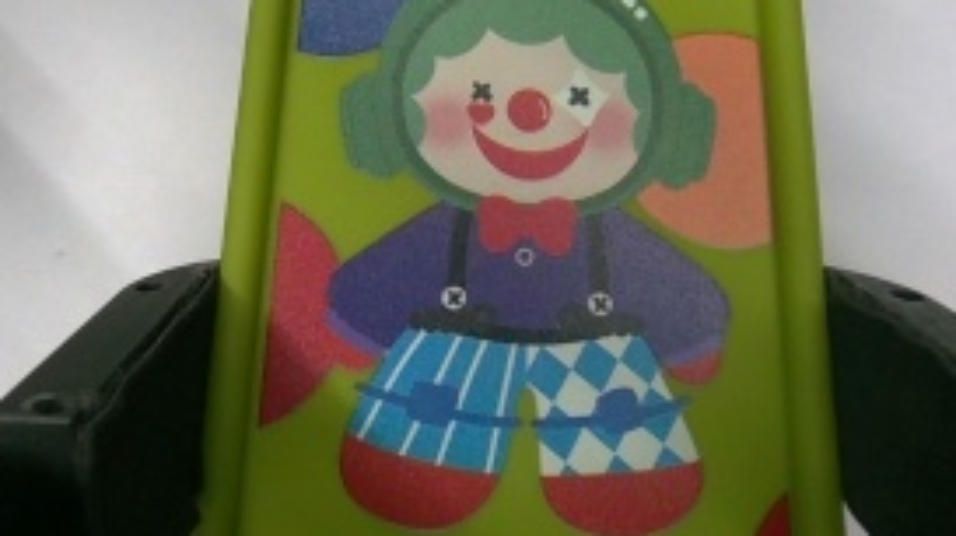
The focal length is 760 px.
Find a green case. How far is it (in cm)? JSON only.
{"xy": [523, 485], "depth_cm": 7.9}
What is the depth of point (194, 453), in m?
0.078
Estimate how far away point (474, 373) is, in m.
0.082
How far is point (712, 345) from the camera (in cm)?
8.2
